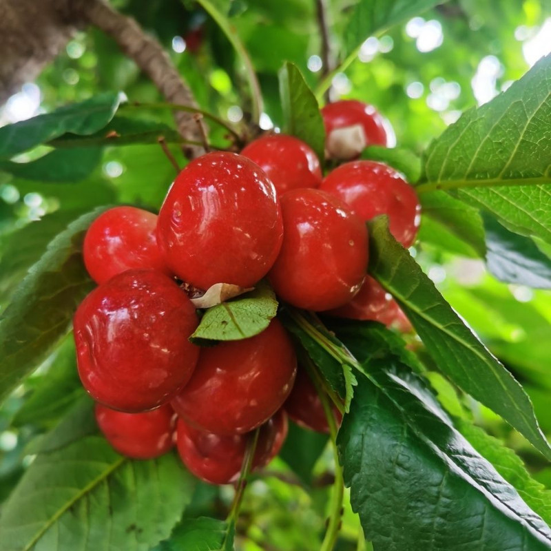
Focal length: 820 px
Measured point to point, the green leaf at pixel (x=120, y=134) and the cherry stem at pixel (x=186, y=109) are 18 millimetres apart.
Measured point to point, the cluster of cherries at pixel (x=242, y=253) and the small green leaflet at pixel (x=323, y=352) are 24 millimetres apart.
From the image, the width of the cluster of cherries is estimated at 53 millimetres.
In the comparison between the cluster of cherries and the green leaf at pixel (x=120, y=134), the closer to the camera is the cluster of cherries.
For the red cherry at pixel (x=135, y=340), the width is 23 millimetres.
